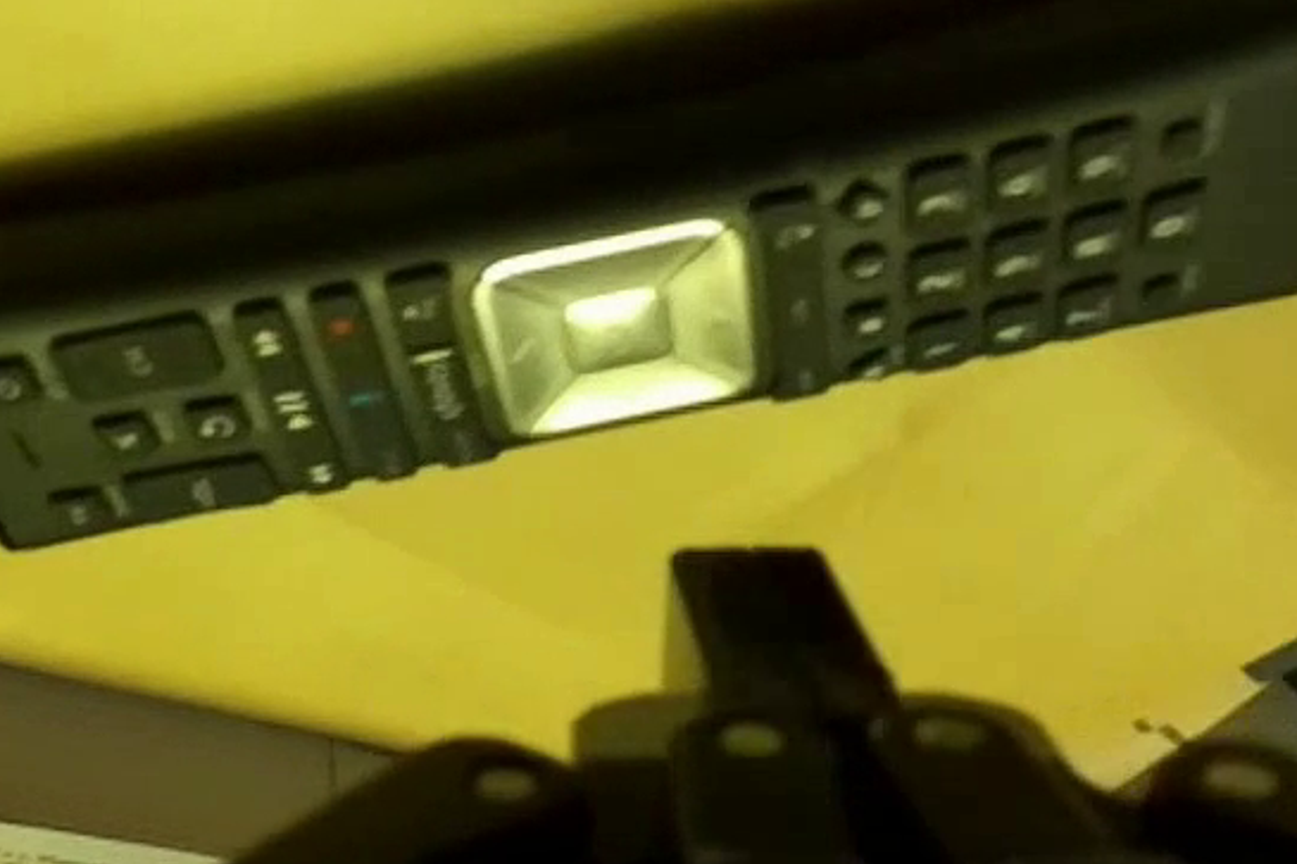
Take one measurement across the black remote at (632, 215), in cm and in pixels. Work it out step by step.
True size ≈ 5.0 cm
Edge pixels: (595, 41), (674, 411)
Apparent size = sqrt((674 - 595)^2 + (411 - 41)^2) = 378 px
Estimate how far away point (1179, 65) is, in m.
0.206
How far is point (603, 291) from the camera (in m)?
0.221
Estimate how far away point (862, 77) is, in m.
0.214
